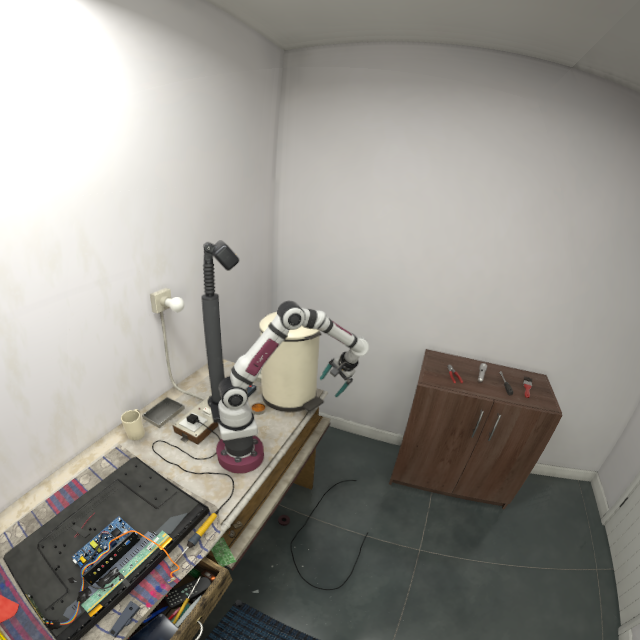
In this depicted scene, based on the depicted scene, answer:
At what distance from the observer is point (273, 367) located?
1.255 meters

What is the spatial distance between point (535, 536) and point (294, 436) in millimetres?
1653

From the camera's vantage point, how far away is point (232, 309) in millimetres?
1770

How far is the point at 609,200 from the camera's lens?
1.145 meters

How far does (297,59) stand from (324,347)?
1894mm

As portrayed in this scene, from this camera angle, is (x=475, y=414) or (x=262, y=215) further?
(x=262, y=215)

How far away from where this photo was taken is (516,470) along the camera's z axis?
4.705 ft

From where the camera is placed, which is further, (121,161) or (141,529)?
(121,161)

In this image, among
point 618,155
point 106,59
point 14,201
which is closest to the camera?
point 14,201

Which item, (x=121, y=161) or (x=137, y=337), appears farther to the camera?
(x=137, y=337)

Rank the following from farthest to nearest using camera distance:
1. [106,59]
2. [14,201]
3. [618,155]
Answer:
[618,155]
[106,59]
[14,201]

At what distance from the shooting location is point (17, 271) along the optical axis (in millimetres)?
638

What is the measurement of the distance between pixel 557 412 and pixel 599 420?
754 millimetres

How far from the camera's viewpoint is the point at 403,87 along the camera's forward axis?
4.565 feet

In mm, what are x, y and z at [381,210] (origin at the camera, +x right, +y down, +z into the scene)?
(341, -607, 1696)

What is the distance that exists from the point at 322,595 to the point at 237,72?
2.598 m

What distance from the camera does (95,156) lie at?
0.788 meters

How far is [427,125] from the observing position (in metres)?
1.429

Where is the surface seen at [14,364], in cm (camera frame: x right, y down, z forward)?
(-93.3, 13.6, 66.3)

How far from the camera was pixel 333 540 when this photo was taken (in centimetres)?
144.7

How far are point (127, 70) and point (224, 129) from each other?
2.031 feet

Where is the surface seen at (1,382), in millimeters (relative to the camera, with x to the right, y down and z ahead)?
(-960, 188, 619)

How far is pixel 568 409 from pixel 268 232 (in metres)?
2.262
